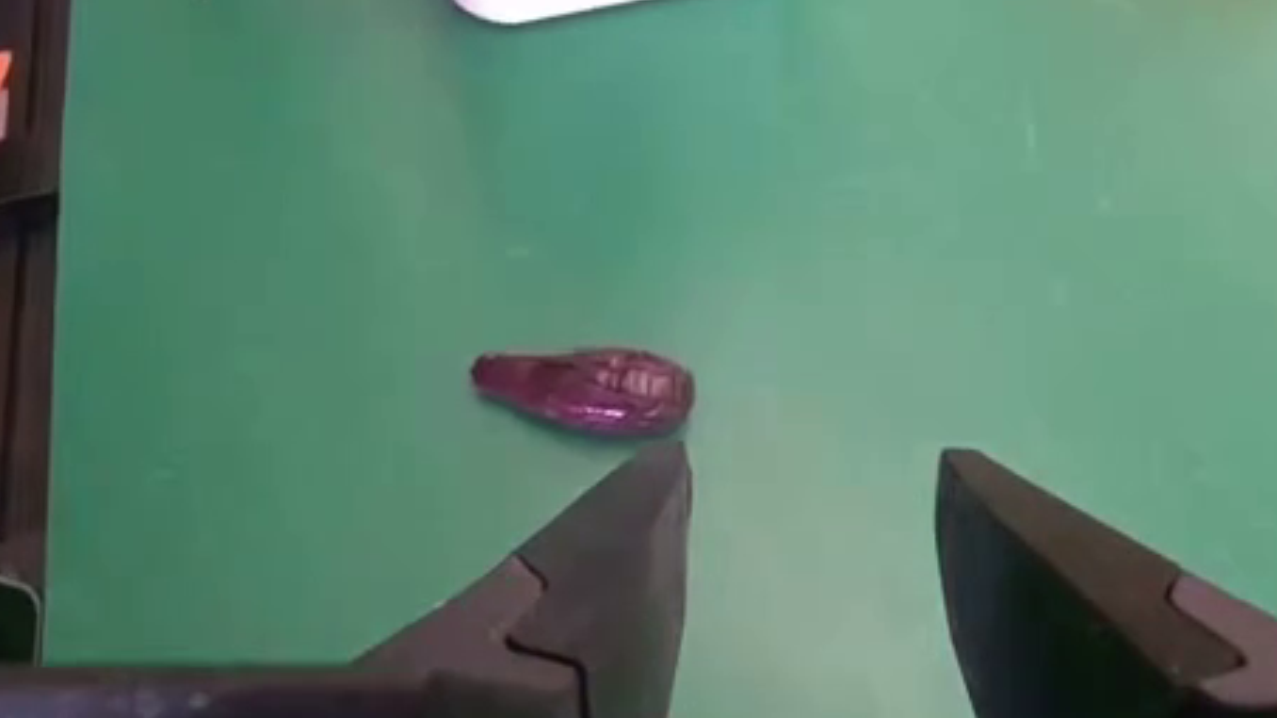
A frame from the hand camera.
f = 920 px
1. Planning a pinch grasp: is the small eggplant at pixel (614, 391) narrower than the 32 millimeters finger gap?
Yes
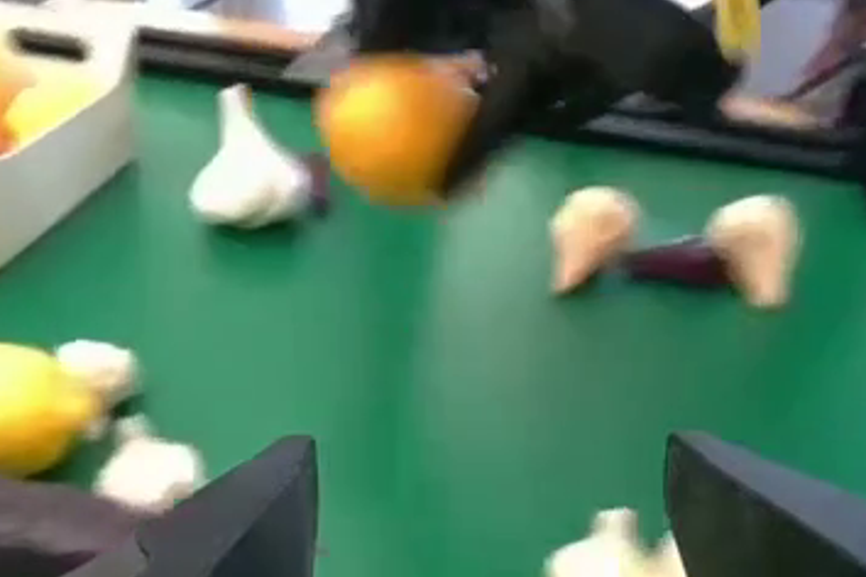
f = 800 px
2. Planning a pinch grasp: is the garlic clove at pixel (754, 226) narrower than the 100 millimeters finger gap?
Yes
